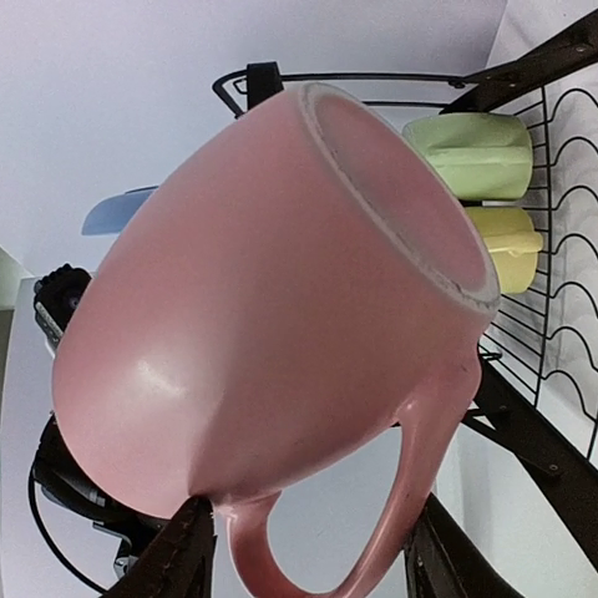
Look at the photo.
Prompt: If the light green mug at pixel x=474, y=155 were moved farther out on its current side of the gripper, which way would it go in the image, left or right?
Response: right

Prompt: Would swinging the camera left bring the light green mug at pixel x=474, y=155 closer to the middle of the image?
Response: no

